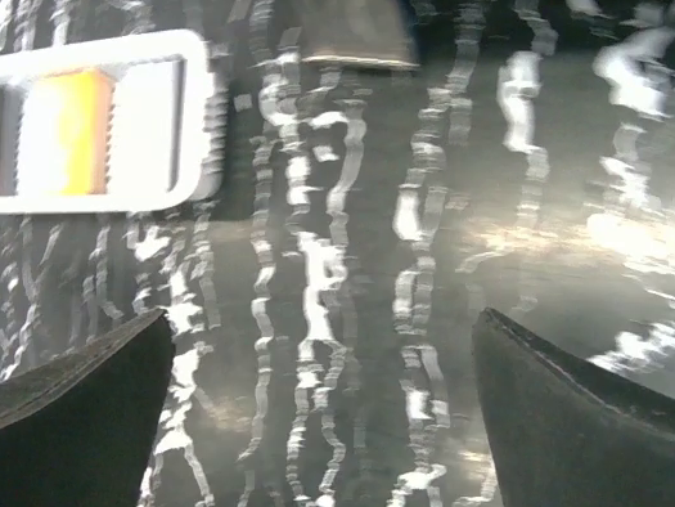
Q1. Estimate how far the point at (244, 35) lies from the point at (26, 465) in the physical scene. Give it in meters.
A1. approx. 0.338 meters

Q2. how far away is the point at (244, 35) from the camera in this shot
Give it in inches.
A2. approx. 14.1 inches

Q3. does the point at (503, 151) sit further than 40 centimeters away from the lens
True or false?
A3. false

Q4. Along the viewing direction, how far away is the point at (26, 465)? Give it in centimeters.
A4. approx. 6.6 centimeters

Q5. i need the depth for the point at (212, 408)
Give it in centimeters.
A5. approx. 35.2 centimeters

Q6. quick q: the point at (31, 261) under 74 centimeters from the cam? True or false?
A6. true

